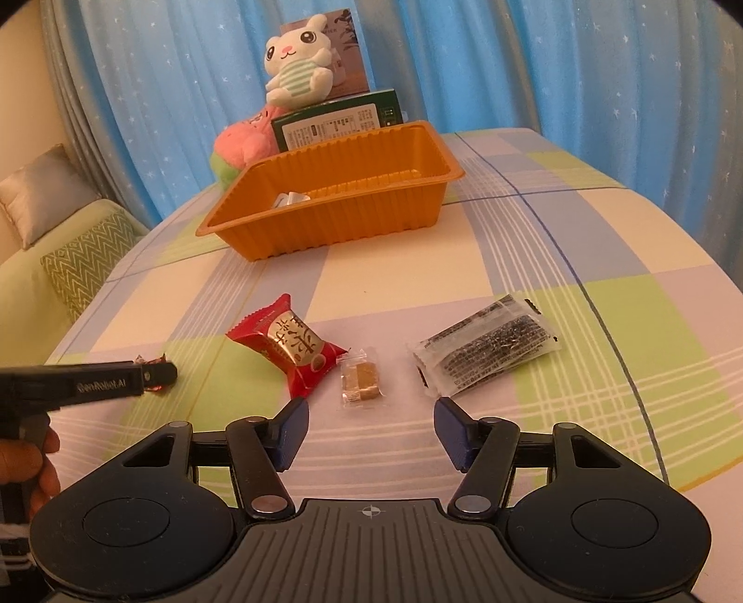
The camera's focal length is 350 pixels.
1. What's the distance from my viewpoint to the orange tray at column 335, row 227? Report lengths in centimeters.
33.5 centimeters
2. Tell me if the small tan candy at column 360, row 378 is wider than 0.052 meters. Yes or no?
No
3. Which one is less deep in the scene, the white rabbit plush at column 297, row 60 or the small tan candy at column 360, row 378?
The small tan candy
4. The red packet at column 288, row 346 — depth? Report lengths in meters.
0.206 meters
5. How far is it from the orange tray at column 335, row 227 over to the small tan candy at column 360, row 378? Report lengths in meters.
0.188 meters
